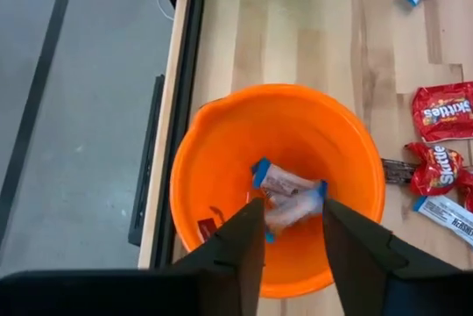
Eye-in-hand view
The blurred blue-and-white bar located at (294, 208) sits 19.3 centimetres from the gripper's fingertips.
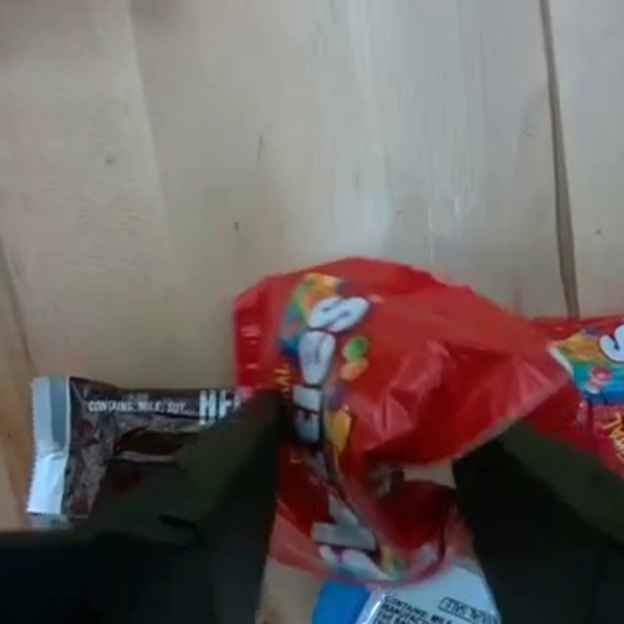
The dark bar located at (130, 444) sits 4.8 centimetres from the gripper's fingertips.
